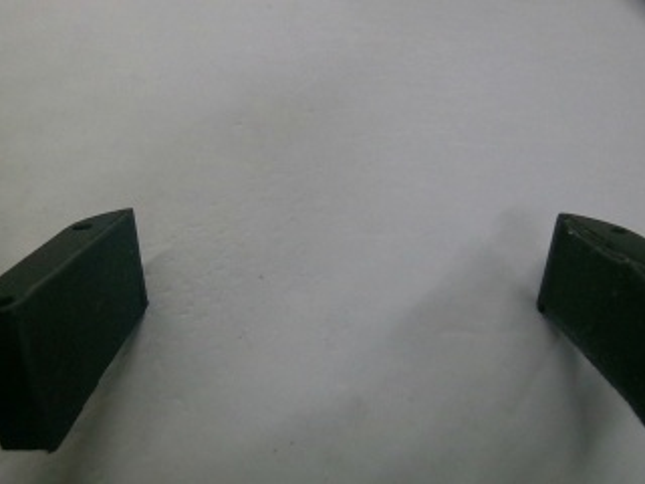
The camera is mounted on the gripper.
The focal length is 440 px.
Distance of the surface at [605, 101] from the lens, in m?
0.130 m, roughly.
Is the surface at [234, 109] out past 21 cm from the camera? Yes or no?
No.
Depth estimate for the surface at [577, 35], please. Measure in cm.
Looks like 14.2 cm.
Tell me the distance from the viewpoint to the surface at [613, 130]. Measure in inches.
4.9 in, roughly.
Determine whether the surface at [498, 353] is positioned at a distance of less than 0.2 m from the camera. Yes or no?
Yes.
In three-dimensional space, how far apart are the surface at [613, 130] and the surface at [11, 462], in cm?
Estimated: 16.3 cm.
